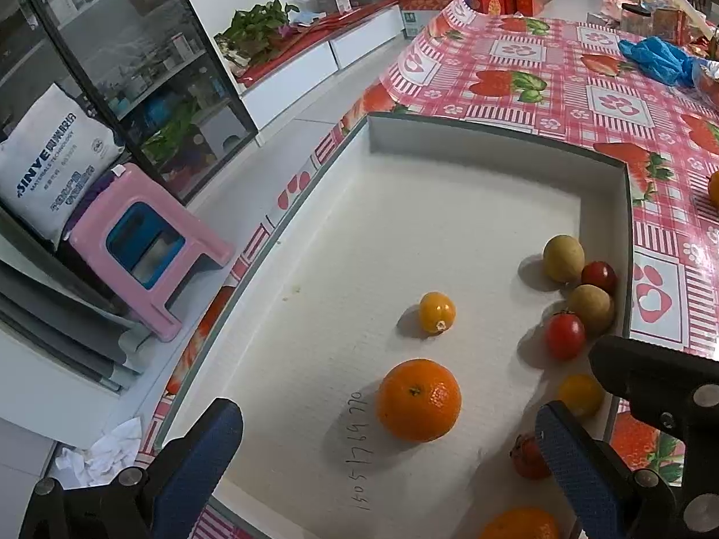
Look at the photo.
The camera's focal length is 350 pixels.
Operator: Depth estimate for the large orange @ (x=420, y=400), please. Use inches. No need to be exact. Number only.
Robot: 6
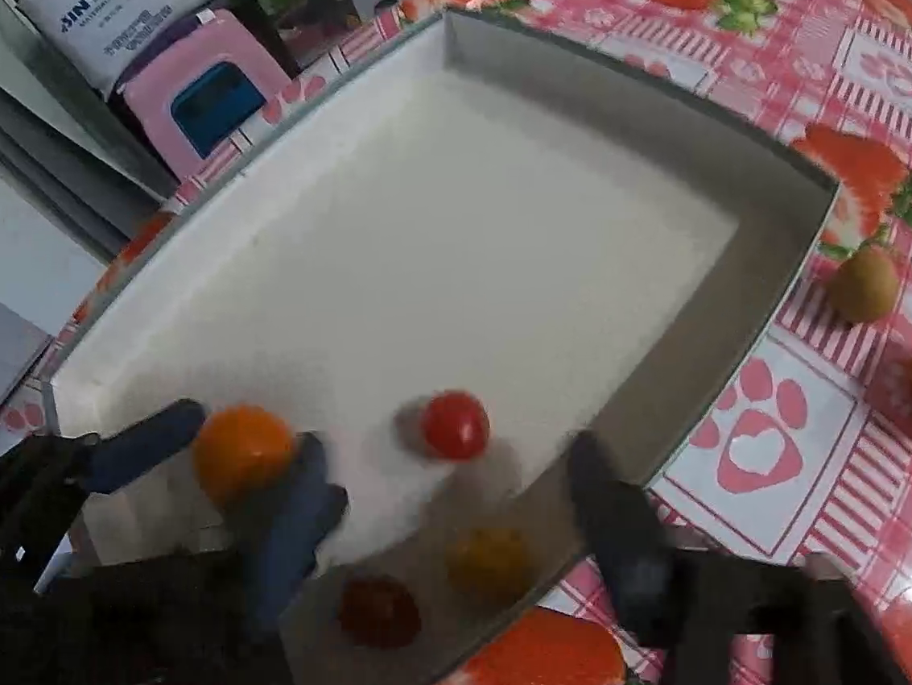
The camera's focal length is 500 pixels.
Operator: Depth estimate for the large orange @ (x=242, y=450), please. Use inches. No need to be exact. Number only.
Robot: 5
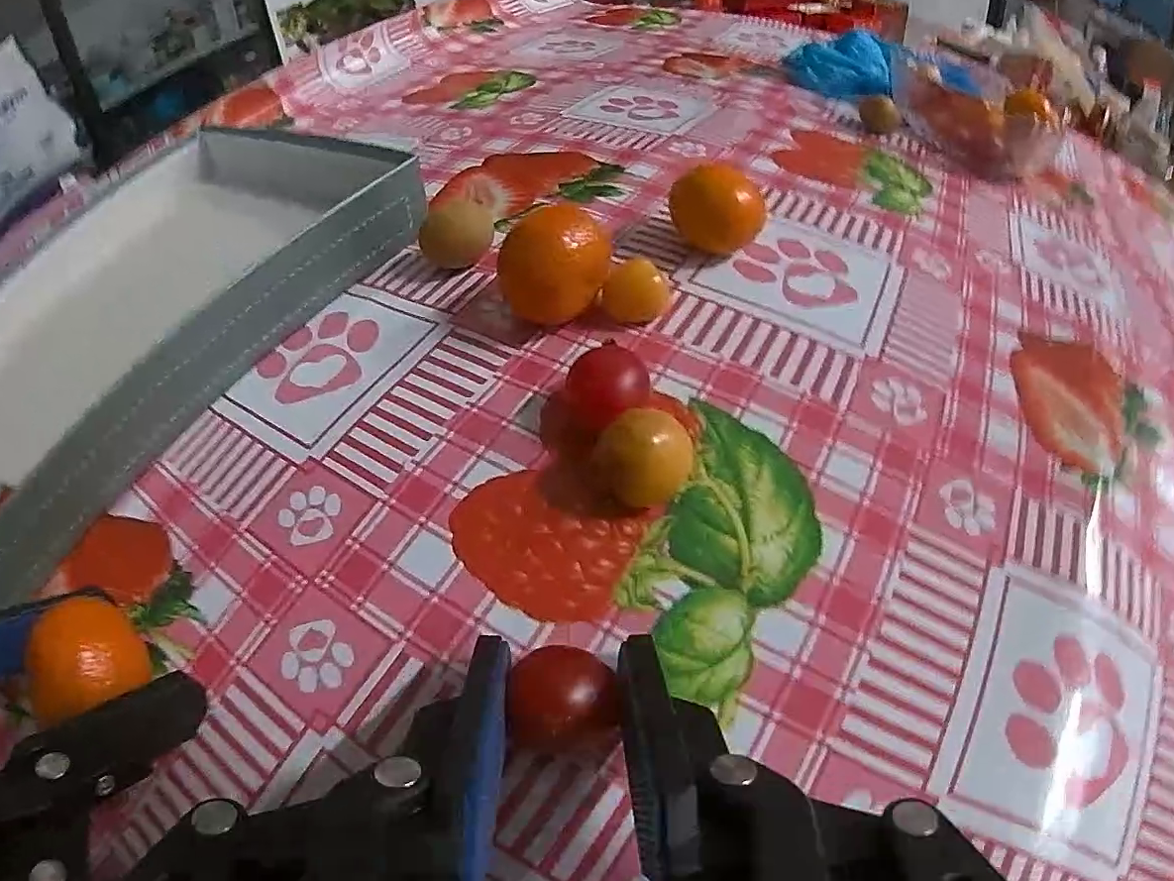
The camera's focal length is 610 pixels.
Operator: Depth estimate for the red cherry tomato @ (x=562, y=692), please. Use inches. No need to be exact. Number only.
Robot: 4
